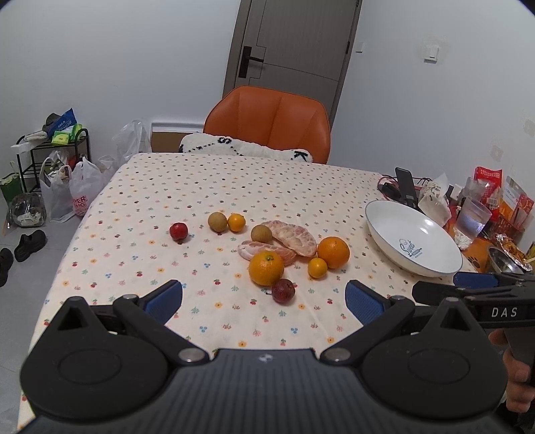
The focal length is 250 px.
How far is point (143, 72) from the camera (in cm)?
130.2
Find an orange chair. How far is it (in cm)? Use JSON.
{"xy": [267, 122], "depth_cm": 90.5}
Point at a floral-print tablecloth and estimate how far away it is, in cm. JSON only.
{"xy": [214, 187], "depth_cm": 44.4}
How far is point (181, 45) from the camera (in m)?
1.265
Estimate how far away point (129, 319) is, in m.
0.072
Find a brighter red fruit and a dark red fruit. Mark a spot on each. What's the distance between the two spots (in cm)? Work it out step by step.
Brighter red fruit: at (179, 231), depth ~ 29.7 cm
Dark red fruit: at (283, 291), depth ~ 24.9 cm
Offset across the image ~ 14.0 cm
Depth offset = 29.7 - 24.9 = 4.8 cm
Total distance = sqrt(offset across the image**2 + depth offset**2) = sqrt(14.0**2 + 4.8**2) = 14.8 cm
